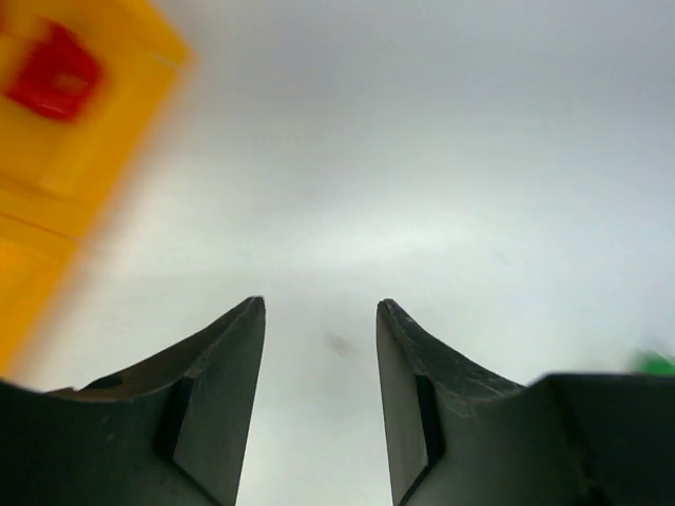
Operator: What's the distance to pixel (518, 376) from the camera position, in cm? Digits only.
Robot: 32.3
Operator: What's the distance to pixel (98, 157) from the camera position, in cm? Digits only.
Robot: 20.7
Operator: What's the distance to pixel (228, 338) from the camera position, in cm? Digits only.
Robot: 10.2
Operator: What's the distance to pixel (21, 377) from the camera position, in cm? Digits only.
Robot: 23.5
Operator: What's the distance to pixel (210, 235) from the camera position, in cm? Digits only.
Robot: 25.9
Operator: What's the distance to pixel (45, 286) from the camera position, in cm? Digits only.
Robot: 21.7
